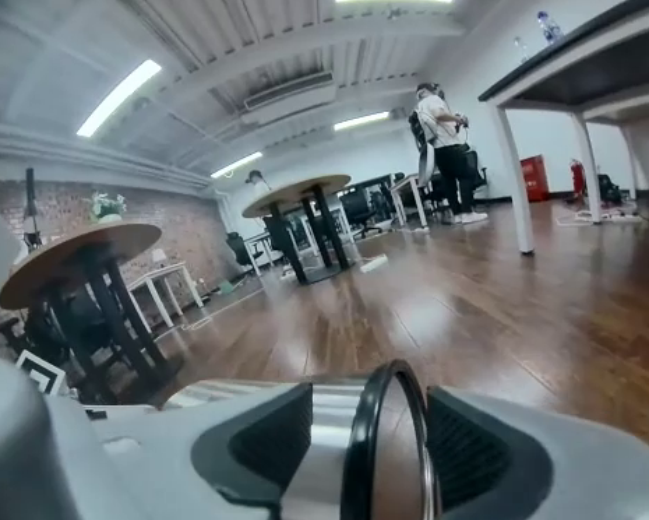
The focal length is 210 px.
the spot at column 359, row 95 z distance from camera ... 12.0 feet
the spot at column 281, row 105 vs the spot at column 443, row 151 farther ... the spot at column 281, row 105
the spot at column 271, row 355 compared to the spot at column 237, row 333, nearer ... the spot at column 271, row 355
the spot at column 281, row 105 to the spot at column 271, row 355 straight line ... 12.6 feet
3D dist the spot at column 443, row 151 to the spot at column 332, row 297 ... 6.4 feet
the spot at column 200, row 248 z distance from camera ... 14.5 feet
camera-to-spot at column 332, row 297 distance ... 4.0 feet
